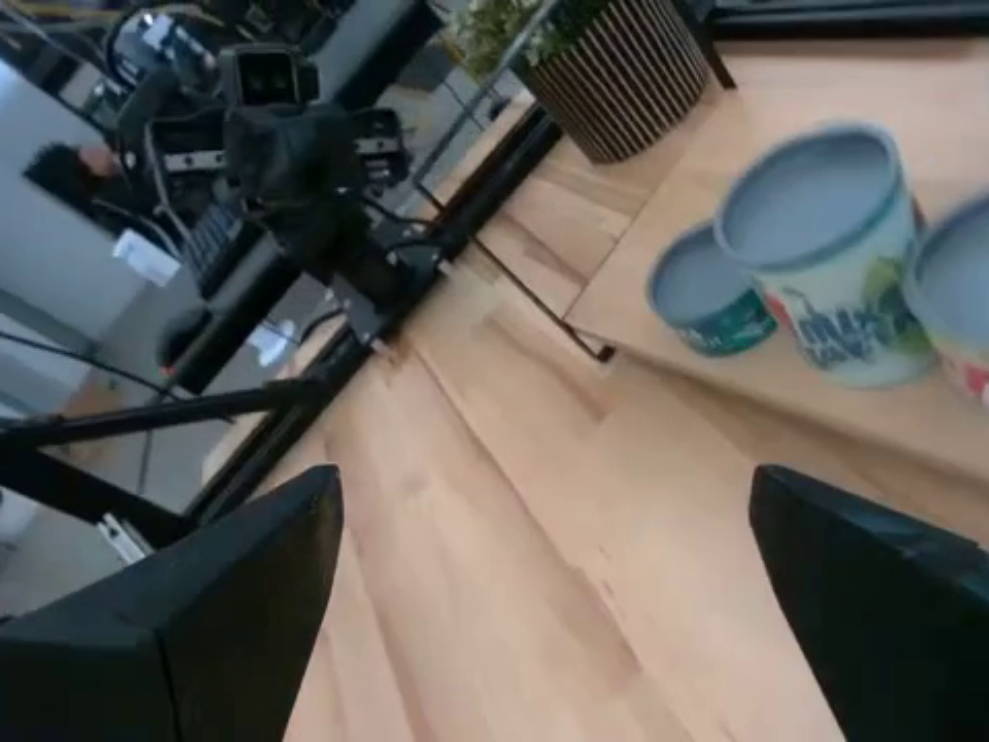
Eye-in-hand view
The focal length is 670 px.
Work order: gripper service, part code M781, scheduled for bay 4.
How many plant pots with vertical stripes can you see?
Just one.
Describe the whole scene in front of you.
I'm looking at a pale wooden work surface, with two dark gripper fingers at the bottom corners of my view. Printed tubs stand on a wooden board at the right, and a striped pot with a plant is near the top. On the left, black equipment with cables is mounted along the table's edge, with a blurry room beyond.
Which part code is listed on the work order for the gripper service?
The part code listed is M781.
Length of the thing @ [829, 268] (longest side)? Report lengths in mm. No need to be exact.
about 100 mm
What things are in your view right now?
I can see three tubs with printed sides, a striped pot with a leafy plant, a wooden tabletop, a black metal frame, some cables and what looks like robotic equipment.
